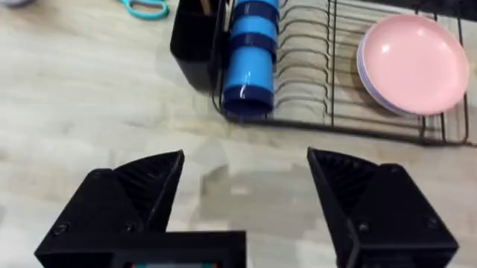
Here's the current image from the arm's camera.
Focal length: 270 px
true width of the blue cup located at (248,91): 6.6 centimetres
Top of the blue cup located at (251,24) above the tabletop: 9.2 centimetres
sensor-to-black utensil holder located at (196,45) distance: 37.4 centimetres
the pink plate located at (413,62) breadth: 17.5 centimetres
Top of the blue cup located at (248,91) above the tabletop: 9.6 centimetres
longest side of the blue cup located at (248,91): 10.3 centimetres
